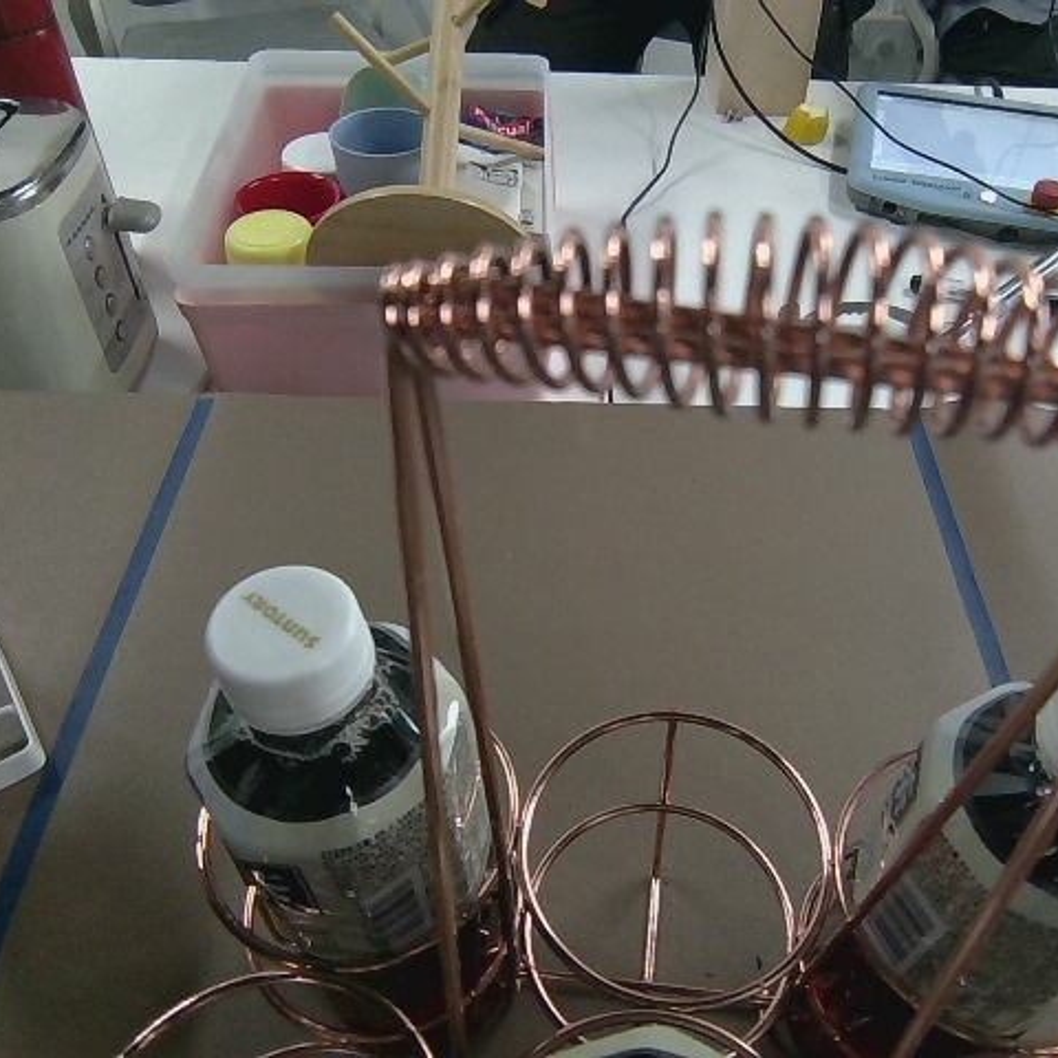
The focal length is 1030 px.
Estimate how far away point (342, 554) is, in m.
0.50
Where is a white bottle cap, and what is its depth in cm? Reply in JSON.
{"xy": [292, 651], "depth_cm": 19.7}
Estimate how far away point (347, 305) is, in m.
0.63
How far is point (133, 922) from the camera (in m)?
0.37
